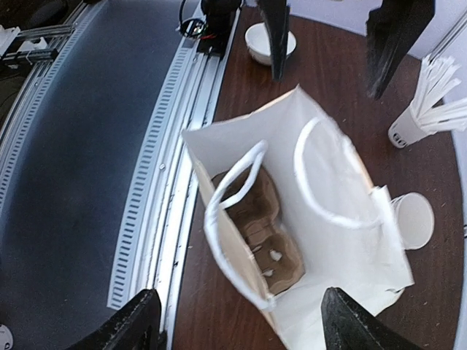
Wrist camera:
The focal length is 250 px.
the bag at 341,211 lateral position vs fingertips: 11 cm to the right.
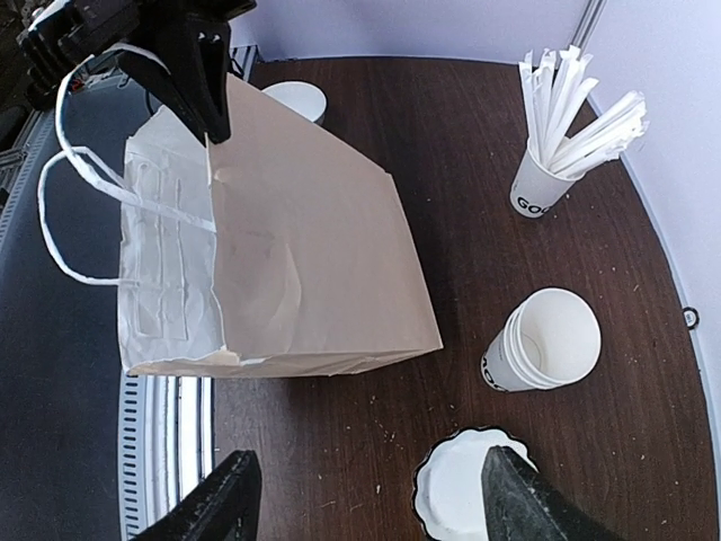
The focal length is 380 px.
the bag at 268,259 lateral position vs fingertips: 6 cm to the left.
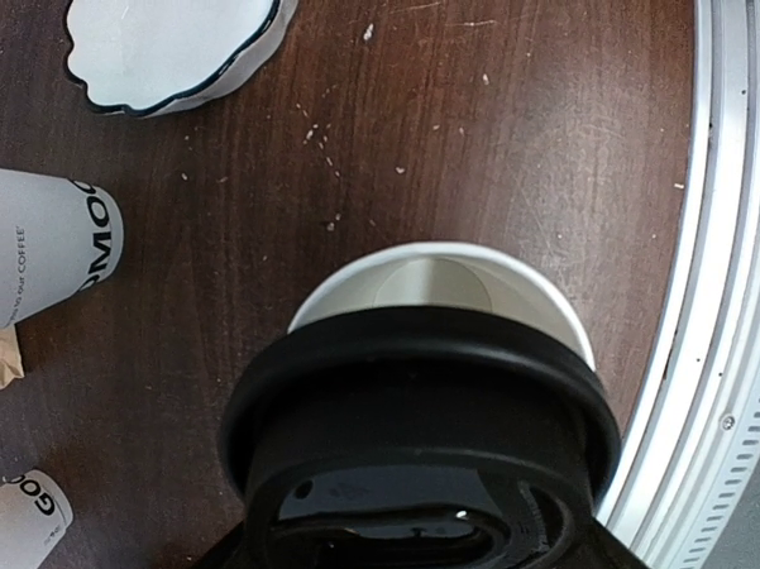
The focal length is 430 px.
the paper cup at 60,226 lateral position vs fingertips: 17 cm to the left.
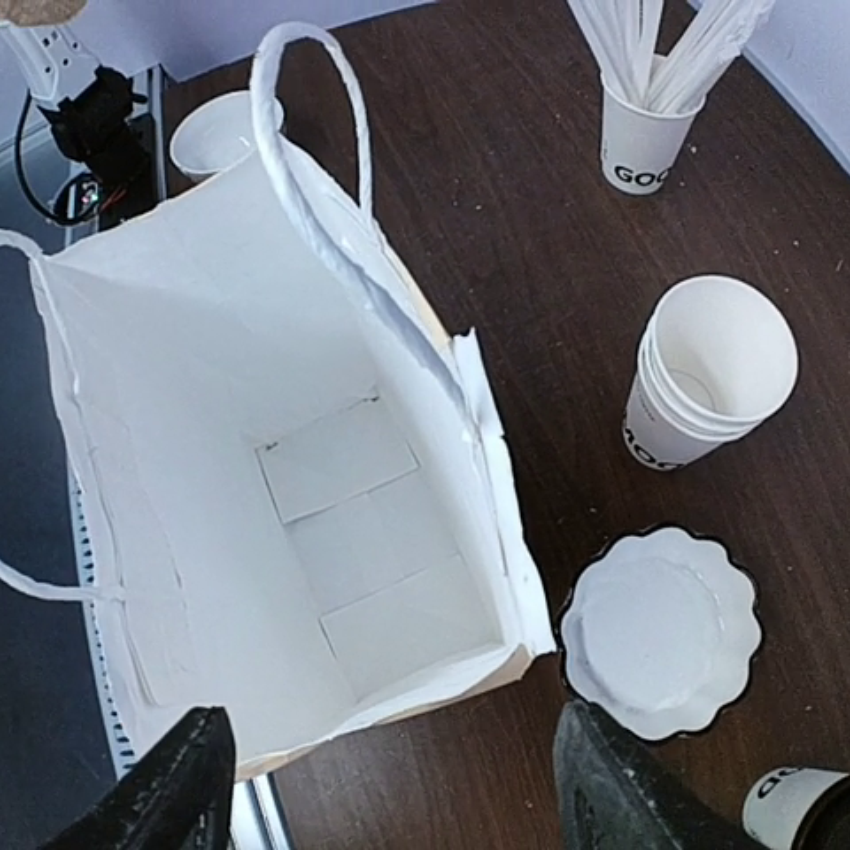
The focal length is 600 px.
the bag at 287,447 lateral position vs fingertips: 8 cm to the left.
